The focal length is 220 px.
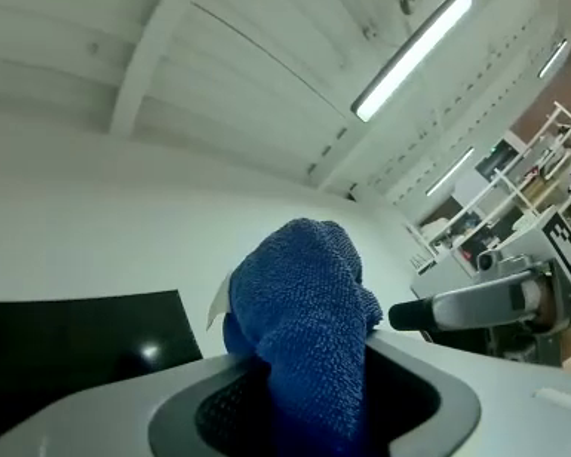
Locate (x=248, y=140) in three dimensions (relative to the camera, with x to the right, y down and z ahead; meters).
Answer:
(-0.269, -0.624, 1.529)

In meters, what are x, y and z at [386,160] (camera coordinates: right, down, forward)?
(1.310, -0.894, 2.684)

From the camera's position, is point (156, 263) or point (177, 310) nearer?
point (177, 310)

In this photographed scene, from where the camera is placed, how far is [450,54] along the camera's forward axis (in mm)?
1528

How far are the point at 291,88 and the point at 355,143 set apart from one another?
790 millimetres

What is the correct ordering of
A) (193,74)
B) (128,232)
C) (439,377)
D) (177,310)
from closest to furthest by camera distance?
(439,377), (177,310), (128,232), (193,74)

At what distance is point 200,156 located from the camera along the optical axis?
1.285 meters

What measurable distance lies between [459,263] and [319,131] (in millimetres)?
1591

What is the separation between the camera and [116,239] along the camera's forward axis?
654 mm

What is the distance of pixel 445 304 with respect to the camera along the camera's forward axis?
124 mm

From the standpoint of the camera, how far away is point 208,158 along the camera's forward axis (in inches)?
52.52

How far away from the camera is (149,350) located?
195mm

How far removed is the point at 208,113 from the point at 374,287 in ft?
5.129

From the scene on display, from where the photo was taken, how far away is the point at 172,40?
820mm

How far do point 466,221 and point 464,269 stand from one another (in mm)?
2895

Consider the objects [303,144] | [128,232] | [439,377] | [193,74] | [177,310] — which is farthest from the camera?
[303,144]

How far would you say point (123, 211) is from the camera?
0.730 metres

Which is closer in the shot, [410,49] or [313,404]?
[313,404]

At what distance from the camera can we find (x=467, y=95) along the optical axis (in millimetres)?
2216

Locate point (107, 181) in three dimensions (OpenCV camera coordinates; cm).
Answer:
(-69.1, -17.6, 75.2)

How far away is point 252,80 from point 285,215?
33.39 inches

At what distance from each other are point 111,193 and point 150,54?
595 mm

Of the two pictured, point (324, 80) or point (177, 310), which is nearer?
point (177, 310)
